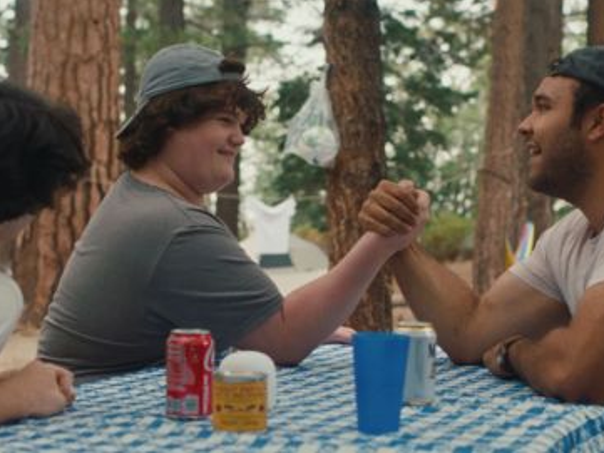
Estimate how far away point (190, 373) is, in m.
2.096
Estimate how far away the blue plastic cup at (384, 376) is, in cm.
198.3
